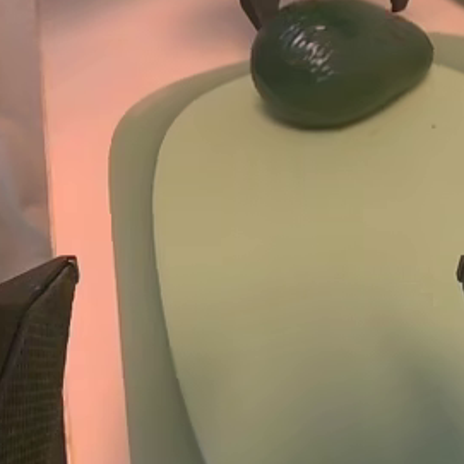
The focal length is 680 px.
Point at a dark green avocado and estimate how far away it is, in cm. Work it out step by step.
Pixel: (333, 57)
Opposite edges: (250, 62), (432, 62)
Size in pixels = 432 - 250 = 182 px
Physical size ~ 8.5 cm
Depth = focal length * physical size / size in pixels = 680 * 8.5 / 182 = 31.8 cm
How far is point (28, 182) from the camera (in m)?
1.073
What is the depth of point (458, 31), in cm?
36.6
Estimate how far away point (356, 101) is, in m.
0.300
